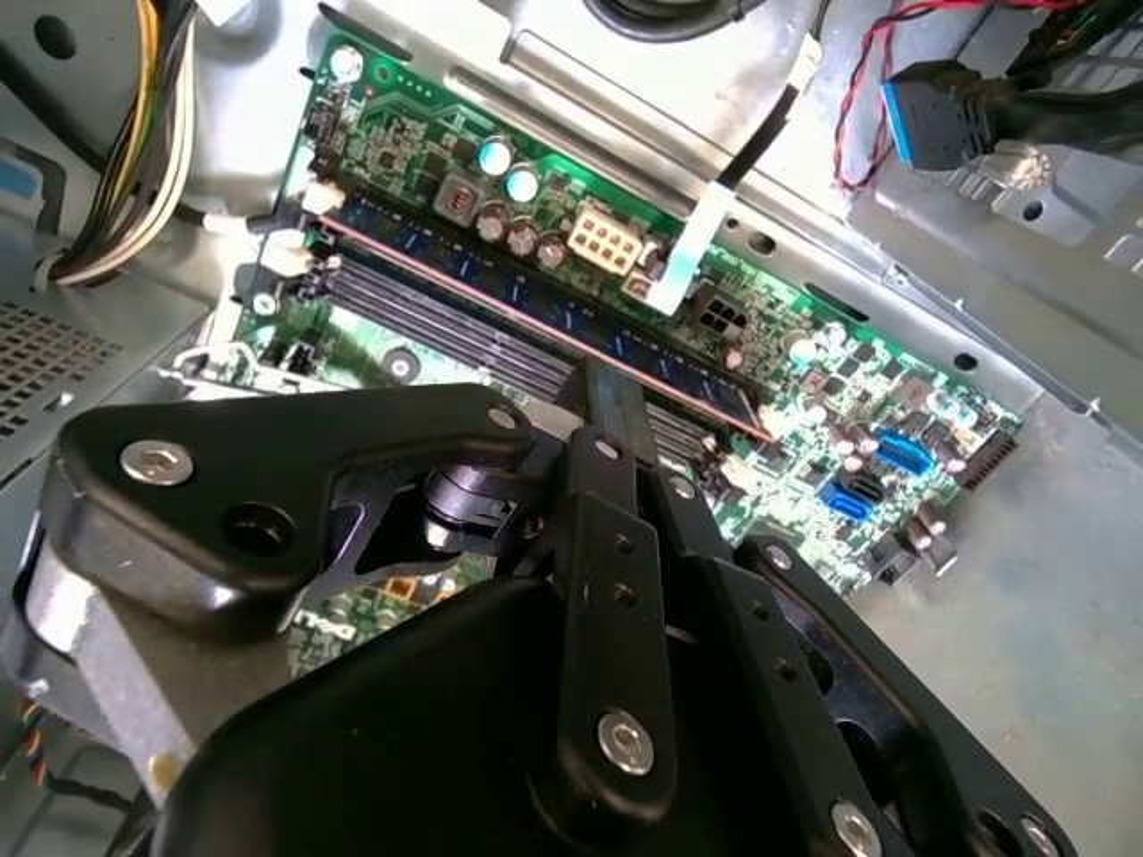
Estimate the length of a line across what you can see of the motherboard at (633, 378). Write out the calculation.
Physical size ≈ 24.5 cm
Edge pixels: (285, 186), (955, 557)
Apparent size = √((955 − 285)² + (557 − 186)²) = 766 px
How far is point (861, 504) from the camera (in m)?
0.245
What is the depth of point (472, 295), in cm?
18.1
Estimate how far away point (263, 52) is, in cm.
18.7
